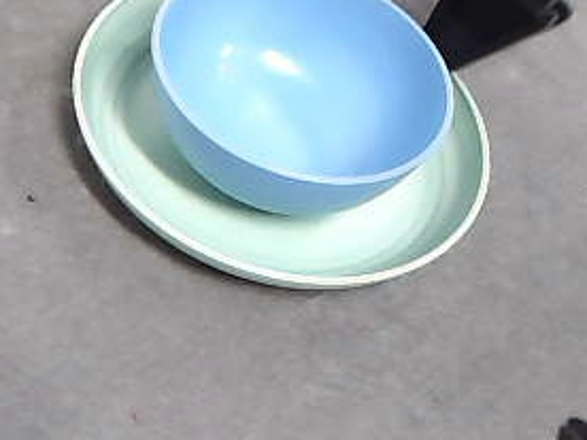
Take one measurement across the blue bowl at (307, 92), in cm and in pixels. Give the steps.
Real span ~ 13.1 cm
Edge pixels: (160, 88), (449, 88)
Apparent span = 449 - 160 = 289 px
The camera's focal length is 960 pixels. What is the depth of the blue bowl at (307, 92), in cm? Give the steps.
Distance from the camera = focal length * real span / apparent span = 960 * 13.1 / 289 = 43.5 cm
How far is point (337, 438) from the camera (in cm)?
38.0
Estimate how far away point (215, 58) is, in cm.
47.0
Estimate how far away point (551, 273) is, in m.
0.46
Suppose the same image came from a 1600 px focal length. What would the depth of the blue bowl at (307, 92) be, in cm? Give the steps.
Distance from the camera = focal length * real span / apparent span = 1600 * 13.1 / 289 = 72.5 cm
